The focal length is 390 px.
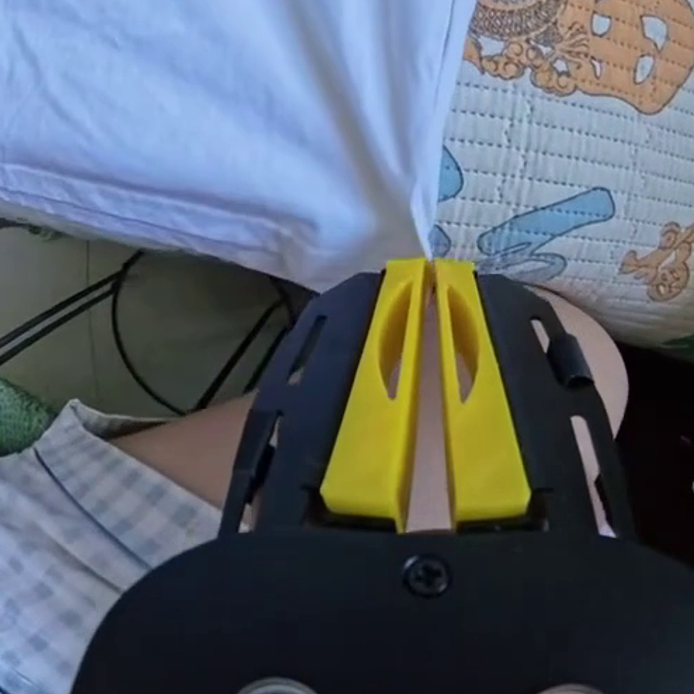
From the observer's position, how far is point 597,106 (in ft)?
0.504

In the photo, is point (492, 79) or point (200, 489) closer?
point (492, 79)

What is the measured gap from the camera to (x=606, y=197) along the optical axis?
0.175 metres

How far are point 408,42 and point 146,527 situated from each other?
0.265 meters

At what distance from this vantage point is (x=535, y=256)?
20.1cm

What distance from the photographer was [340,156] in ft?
0.602

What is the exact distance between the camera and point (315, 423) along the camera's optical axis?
78 millimetres

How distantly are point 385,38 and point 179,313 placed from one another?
31.51 inches

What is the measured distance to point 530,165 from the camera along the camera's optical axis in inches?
6.77

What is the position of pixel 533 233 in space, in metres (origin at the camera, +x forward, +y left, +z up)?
(0.192, -0.101, 0.060)

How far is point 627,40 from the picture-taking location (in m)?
0.134

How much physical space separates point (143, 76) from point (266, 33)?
0.230ft

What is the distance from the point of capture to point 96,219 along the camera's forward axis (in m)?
0.224

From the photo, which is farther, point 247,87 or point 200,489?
point 200,489

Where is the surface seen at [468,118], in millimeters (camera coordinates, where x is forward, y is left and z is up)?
(166, -57, 112)

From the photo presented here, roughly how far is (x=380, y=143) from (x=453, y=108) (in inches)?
1.62

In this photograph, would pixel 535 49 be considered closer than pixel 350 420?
No

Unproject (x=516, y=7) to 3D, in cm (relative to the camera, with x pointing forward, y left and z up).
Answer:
(13.8, -7.9, 17.1)

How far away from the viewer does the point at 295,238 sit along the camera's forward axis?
0.212 m

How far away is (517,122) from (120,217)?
0.772ft

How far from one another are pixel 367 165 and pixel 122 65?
149 millimetres
